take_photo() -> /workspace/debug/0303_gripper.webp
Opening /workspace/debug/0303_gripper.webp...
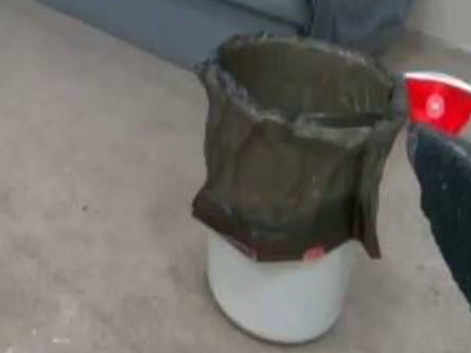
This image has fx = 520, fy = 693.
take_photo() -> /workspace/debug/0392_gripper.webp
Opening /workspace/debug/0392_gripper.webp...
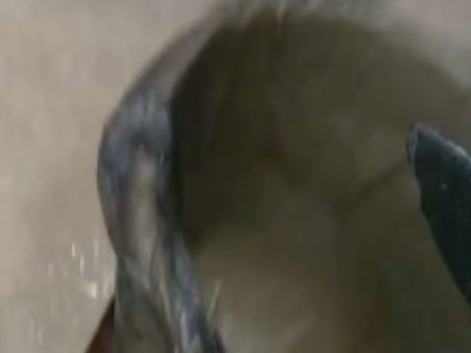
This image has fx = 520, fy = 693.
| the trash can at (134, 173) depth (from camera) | 20.0 cm |
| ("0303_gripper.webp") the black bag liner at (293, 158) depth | 57.7 cm |
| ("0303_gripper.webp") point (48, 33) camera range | 141.6 cm |
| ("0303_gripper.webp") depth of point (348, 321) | 75.3 cm |
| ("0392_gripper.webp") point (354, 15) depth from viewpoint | 29.6 cm |
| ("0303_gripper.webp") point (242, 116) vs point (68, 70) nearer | point (242, 116) |
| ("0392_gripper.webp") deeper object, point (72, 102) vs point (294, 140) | point (72, 102) |
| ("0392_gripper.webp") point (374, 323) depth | 38.1 cm |
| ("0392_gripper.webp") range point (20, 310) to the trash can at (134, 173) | 24.3 cm |
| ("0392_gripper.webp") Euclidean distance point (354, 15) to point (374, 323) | 16.6 cm |
